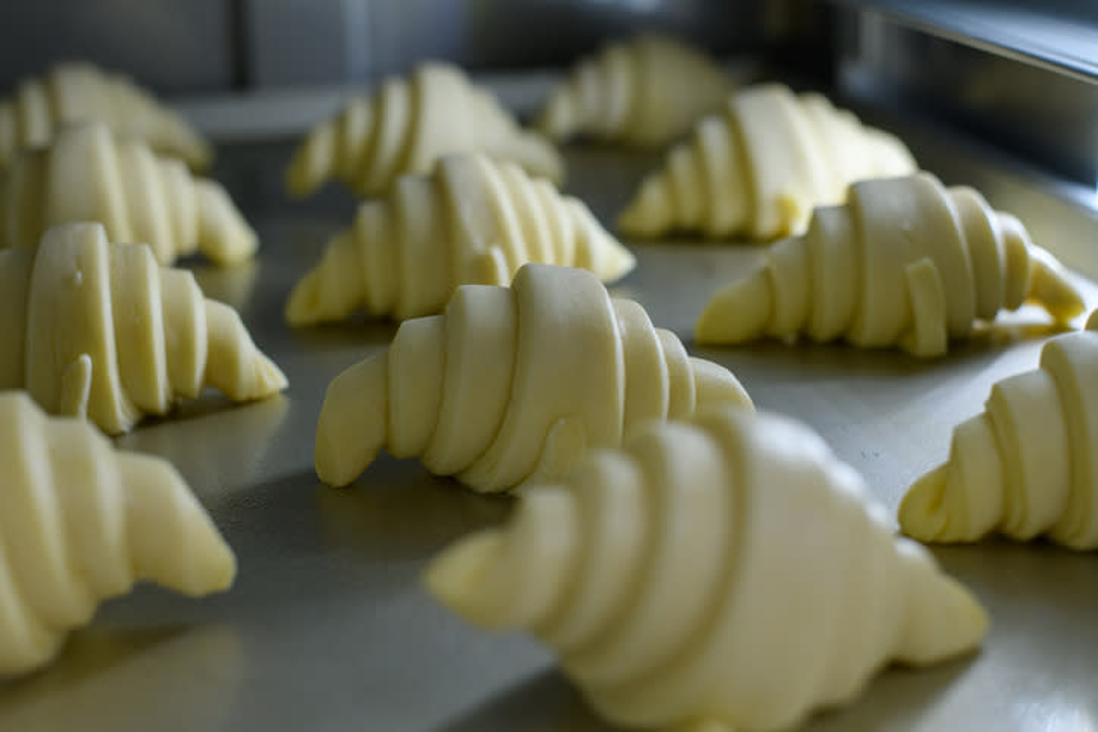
Input: Report the depth value at the unbaked croissant at pixel (x=513, y=382). Answer in cm. Round it. Use a full sentence.
Output: The distance between the lens and the unbaked croissant at pixel (x=513, y=382) is 59 centimetres.
Input: Estimate depth: the surface at (x=906, y=358). Answer in cm. Round it. Use a full sentence.
Output: The estimated depth of the surface at (x=906, y=358) from the camera is 74 centimetres.
Input: Checking: how far is the surface at (x=114, y=516) from the unbaked croissant at pixel (x=513, y=382), in cm? Round it. Use a full sentence.
Output: Measured point to point, the surface at (x=114, y=516) and the unbaked croissant at pixel (x=513, y=382) are 13 centimetres apart.
Input: How far does the camera sit from the surface at (x=223, y=481), in cm? Round it. Use a full sentence.
Output: The estimated depth of the surface at (x=223, y=481) from the camera is 64 centimetres.
Input: Report the depth value at the surface at (x=951, y=240). Answer in cm. Round it. Use a full sentence.
Output: The camera's distance to the surface at (x=951, y=240) comes out to 71 centimetres.
Input: How far from the camera would you say the surface at (x=114, y=516) is, in cm? Round it. Use a full sentence.
Output: The z-distance from the camera to the surface at (x=114, y=516) is 52 centimetres.
Input: Report the point-to-point distance between the surface at (x=223, y=481) and the surface at (x=951, y=240). Answer in cm. Round it. Use a full sentence.
Output: The straight-line distance between the surface at (x=223, y=481) and the surface at (x=951, y=240) is 28 centimetres.
